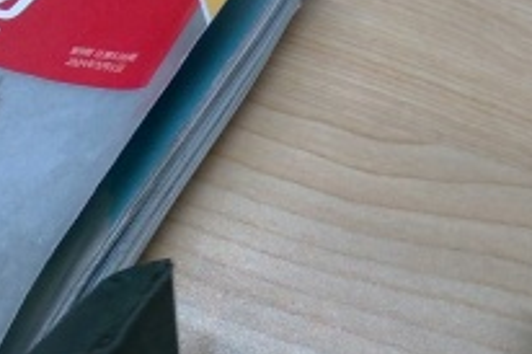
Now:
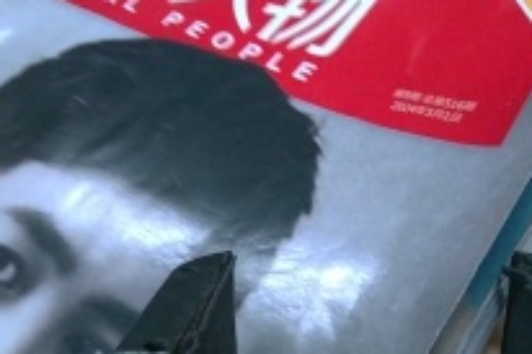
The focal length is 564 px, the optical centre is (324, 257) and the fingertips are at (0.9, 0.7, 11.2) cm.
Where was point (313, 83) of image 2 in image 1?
out of view
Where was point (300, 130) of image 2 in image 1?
out of view
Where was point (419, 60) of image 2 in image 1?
[97, 20]
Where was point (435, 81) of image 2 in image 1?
[107, 37]
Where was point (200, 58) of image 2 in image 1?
out of view
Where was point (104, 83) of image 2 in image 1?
out of view
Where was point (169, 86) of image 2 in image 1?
out of view
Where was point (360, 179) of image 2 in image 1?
[27, 130]
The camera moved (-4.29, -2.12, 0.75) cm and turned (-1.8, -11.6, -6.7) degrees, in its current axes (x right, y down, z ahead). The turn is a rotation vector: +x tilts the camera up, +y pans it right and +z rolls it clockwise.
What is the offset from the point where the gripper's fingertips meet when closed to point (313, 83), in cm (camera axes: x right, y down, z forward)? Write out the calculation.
Match in image 1: out of view, so can't triangulate
Estimated depth ≈ 14.6 cm
Right of the camera = (x - centre x) · depth / focal length = (313 - 324) · 14.6 / 564 = -0.3 cm
Down from the camera = (y - centre y) · depth / focal length = (83 - 257) · 14.6 / 564 = -4.5 cm
From the fingertips = (right, down, depth) - fingertips = (-0.3, -4.5, 14.6) - (0.9, 0.7, 11.2) = (-1.2, -5.2, 3.4) cm
Between the fingers? no
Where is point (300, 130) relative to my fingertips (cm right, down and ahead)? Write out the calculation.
Match in image 1: out of view, so can't triangulate
Estimated depth ≈ 13.5 cm
Right of the camera = (x - centre x) · depth / focal length = (300 - 324) · 13.5 / 564 = -0.6 cm
Down from the camera = (y - centre y) · depth / focal length = (130 - 257) · 13.5 / 564 = -3.0 cm
From the fingertips = (right, down, depth) - fingertips = (-0.6, -3.0, 13.5) - (0.9, 0.7, 11.2) = (-1.5, -3.7, 2.3) cm
Between the fingers? no
